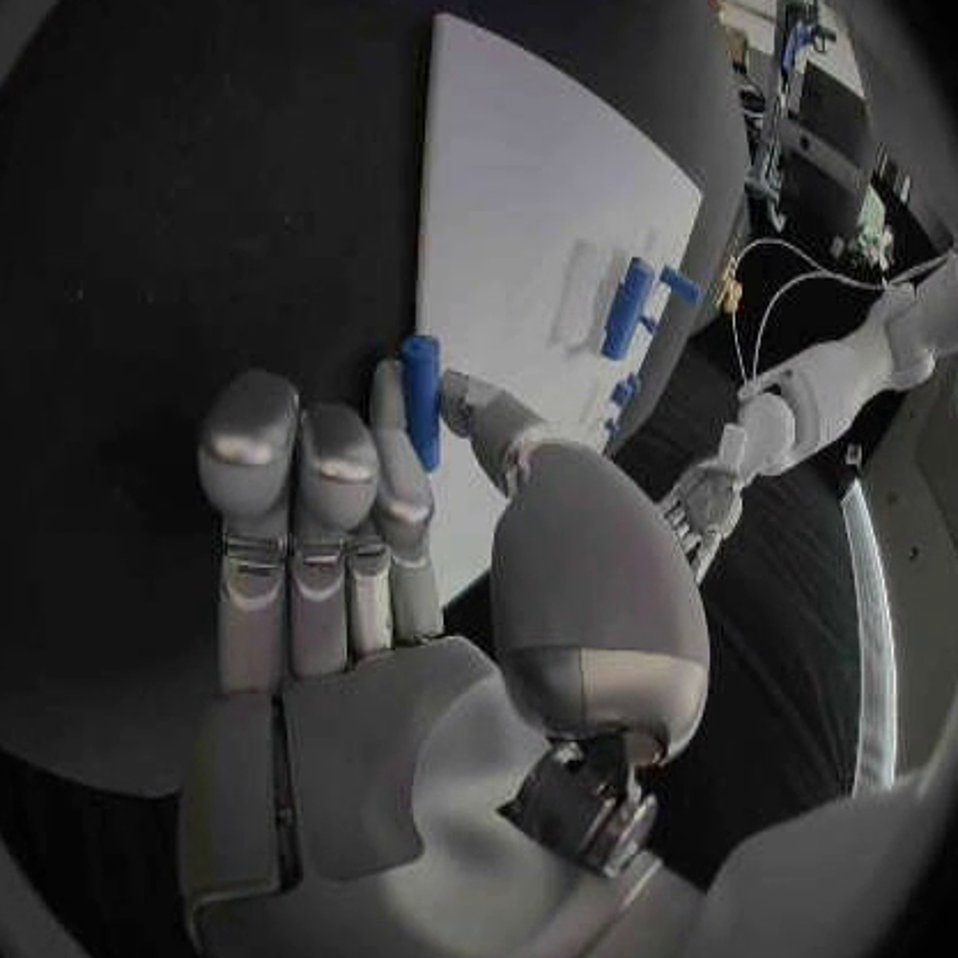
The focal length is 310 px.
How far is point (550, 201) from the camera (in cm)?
12.5
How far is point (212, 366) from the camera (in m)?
0.08
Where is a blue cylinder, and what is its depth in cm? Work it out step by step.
Position in the image: (628, 304)
Edges: (608, 358), (643, 263)
Apparent span = sqrt((643 - 608)^2 + (358 - 263)^2) = 101 px
True span: about 6.0 cm
Depth = focal length * true span / apparent span = 310 * 6.0 / 101 = 18.4 cm
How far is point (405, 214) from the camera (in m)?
0.10
